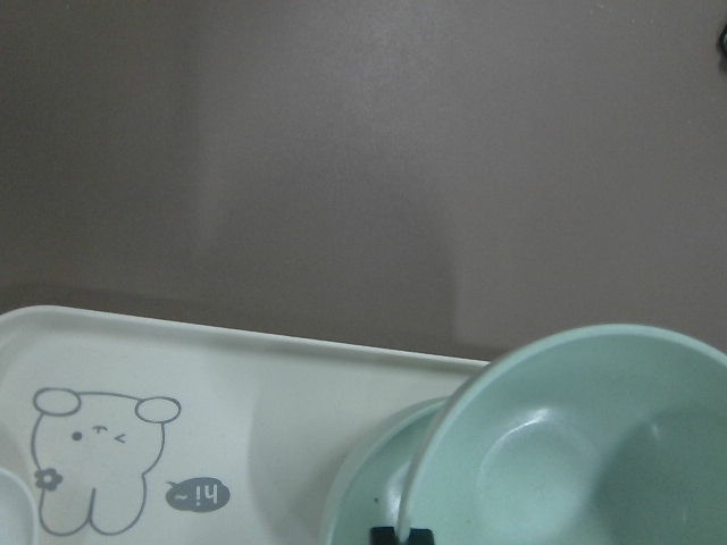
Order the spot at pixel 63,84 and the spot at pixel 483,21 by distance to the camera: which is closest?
The spot at pixel 63,84, it seems.
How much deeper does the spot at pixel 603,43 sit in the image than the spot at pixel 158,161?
0.089 m, approximately.
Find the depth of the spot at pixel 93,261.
0.234 m.
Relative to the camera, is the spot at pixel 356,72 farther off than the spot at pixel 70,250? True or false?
true
